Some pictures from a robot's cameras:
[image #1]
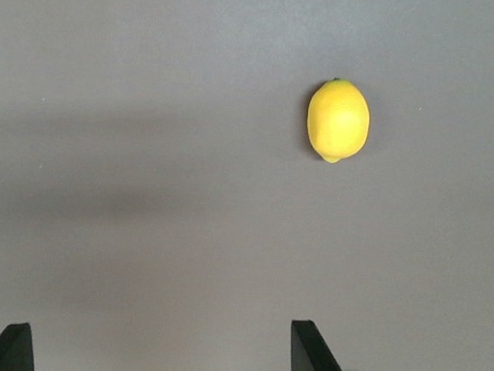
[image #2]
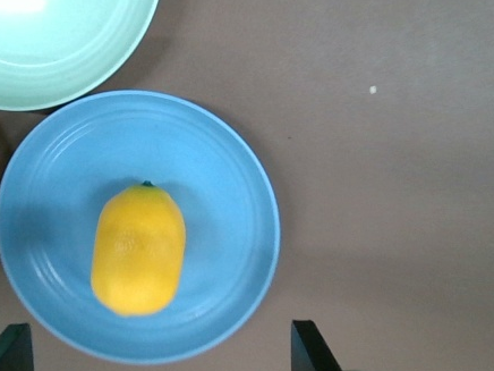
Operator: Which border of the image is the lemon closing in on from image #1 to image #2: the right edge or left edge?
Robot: left edge
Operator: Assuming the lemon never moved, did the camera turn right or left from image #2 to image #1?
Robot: left
